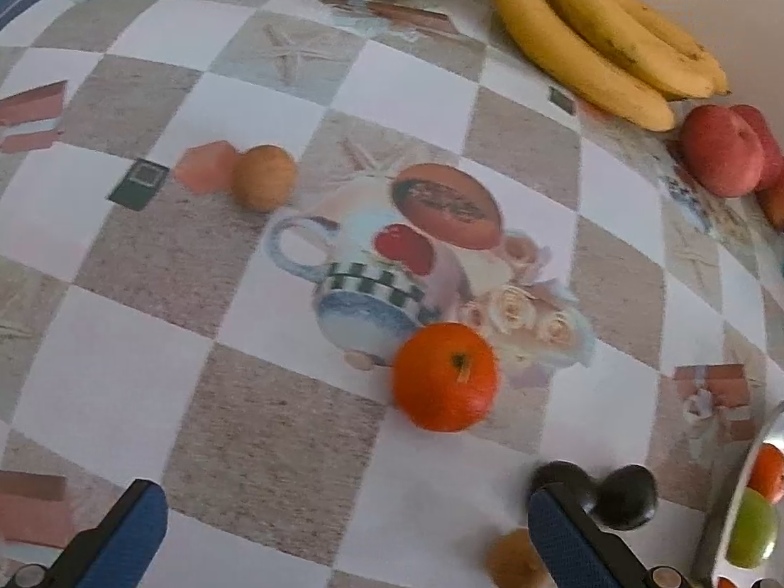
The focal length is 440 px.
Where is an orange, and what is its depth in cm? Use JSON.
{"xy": [445, 376], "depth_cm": 13.4}
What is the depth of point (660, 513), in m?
0.166
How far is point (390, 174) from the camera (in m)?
0.181
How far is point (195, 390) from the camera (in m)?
0.148
